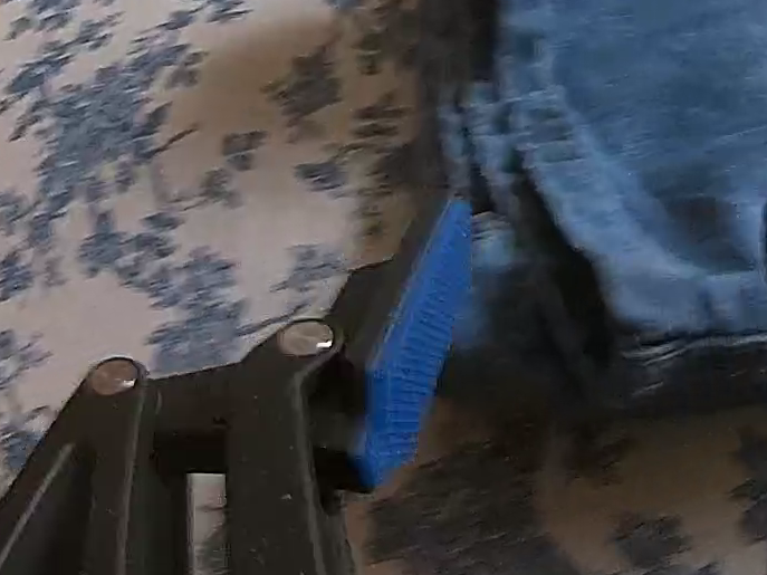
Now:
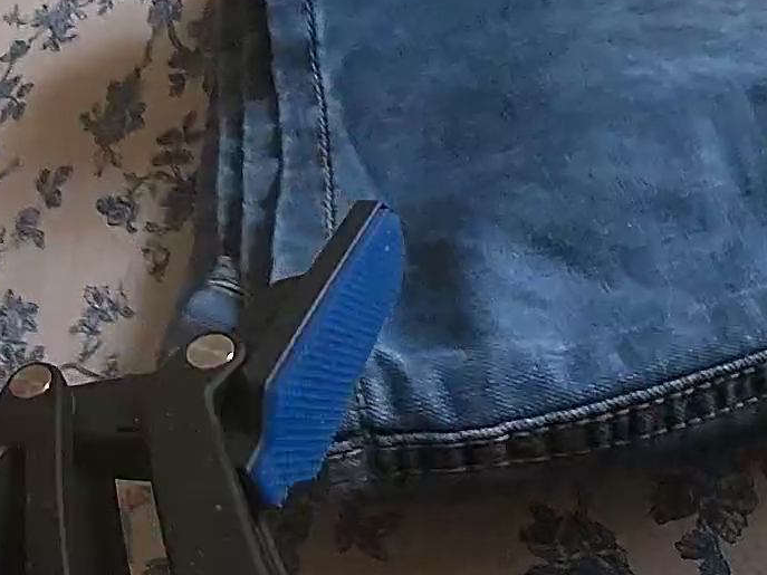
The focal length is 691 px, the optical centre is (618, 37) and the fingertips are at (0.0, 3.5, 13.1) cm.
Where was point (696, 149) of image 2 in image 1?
out of view
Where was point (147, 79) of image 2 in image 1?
[338, 57]
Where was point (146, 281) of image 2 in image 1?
[362, 242]
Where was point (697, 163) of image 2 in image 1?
out of view
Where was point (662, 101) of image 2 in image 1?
out of view
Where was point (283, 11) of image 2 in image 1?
[516, 4]
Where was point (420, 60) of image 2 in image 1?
[632, 56]
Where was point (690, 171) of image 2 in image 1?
out of view
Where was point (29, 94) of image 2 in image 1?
[203, 62]
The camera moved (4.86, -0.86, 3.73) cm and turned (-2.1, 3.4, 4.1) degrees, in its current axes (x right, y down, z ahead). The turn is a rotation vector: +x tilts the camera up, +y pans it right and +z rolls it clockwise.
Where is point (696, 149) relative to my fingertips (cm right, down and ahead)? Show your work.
Match in image 1: out of view, so can't triangulate
Depth ≈ 16.0 cm
Right of the camera = (x - centre x) × depth / focal length = (696 - 618) × 16.0 / 691 = 1.8 cm
Down from the camera = (y - centre y) × depth / focal length = (149 - 37) × 16.0 / 691 = 2.6 cm
Offset = (right, down, depth) - fingertips = (1.8, 2.6, 16.0) - (0.0, 3.5, 13.1) = (1.8, -0.9, 2.9) cm
Would closing now pinch that exact spot? no
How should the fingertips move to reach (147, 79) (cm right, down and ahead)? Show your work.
Match in image 1: (338, 57)
Lens distortion: too large to triangulate
Depth ≈ 21.1 cm
Right of the camera ≈ -17.3 cm
Down from the camera ≈ 1.5 cm
Offset = (right, down, depth) - fingertips = (-17.3, 1.5, 21.1) - (0.0, 3.5, 13.1) = (-17.3, -2.0, 8.0) cm
Would closing now pinch that exact spot? no
